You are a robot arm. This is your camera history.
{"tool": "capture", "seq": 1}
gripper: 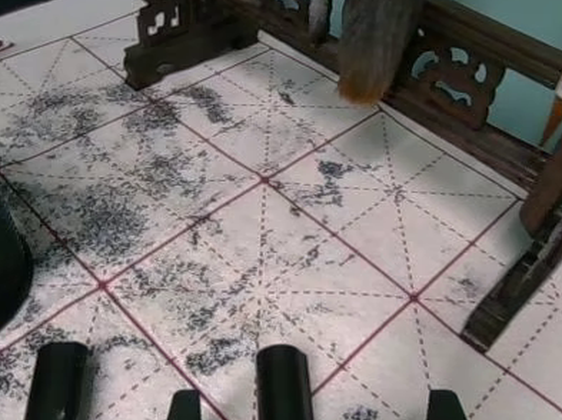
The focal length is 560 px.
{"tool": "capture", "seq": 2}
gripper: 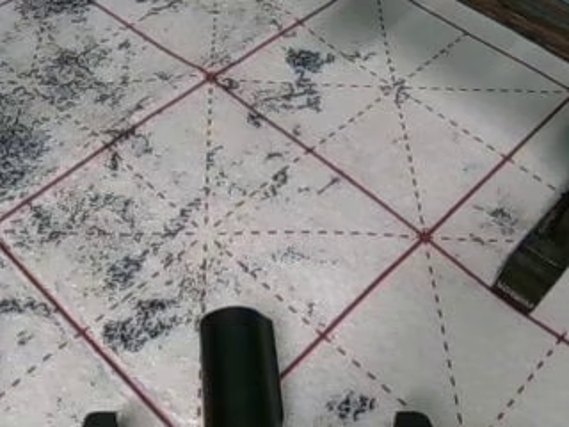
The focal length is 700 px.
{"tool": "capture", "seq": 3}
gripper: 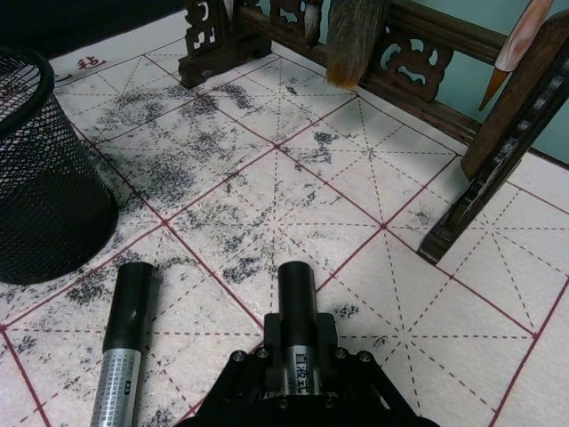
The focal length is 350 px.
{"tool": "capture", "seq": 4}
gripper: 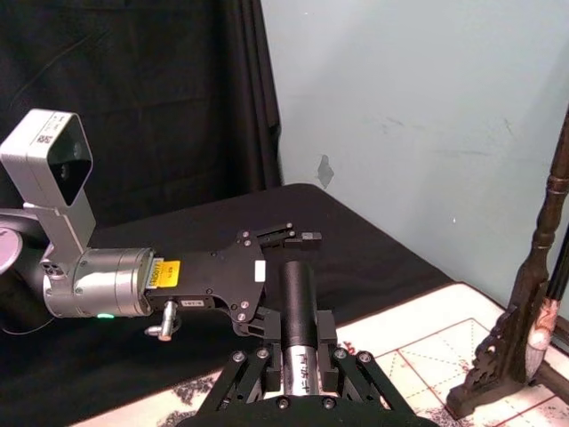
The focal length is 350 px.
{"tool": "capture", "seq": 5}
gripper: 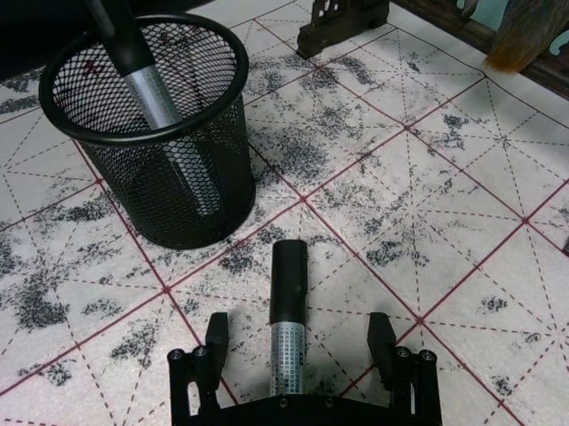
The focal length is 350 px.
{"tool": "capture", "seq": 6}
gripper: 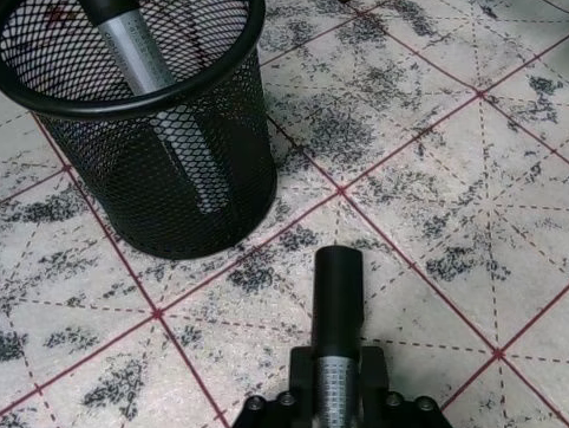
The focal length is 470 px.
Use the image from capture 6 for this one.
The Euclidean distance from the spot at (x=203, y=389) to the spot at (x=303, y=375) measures 1.9 in.
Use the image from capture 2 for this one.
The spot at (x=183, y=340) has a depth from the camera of 7.9 in.
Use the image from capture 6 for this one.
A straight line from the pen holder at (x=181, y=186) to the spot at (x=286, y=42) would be 6.0 in long.
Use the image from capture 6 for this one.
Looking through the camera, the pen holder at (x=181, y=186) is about 6.6 in away.
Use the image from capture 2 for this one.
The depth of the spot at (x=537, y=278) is 8.1 in.
